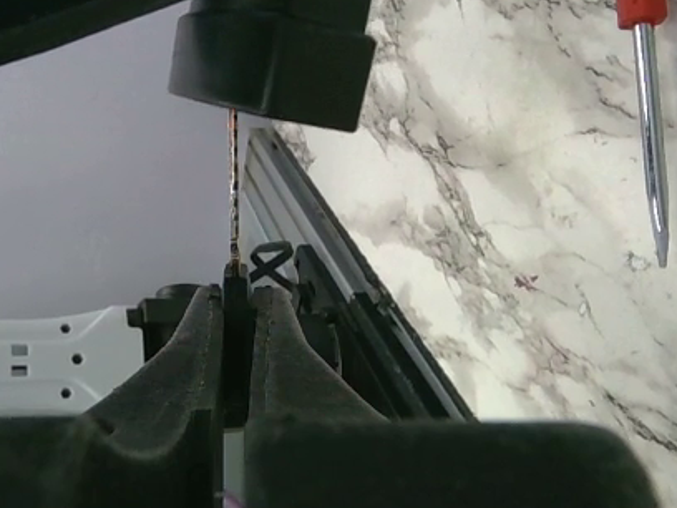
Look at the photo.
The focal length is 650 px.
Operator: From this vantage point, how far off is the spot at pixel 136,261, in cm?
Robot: 69.0 cm or so.
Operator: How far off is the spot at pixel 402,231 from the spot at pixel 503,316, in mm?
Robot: I'd say 98 mm.
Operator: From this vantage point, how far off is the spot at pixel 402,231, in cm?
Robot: Estimated at 37.3 cm.
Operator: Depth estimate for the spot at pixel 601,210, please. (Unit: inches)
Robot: The spot at pixel 601,210 sits about 9.3 in away.
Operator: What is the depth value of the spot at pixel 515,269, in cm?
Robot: About 28.3 cm from the camera.
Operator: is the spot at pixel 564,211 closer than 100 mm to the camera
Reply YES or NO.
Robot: NO.
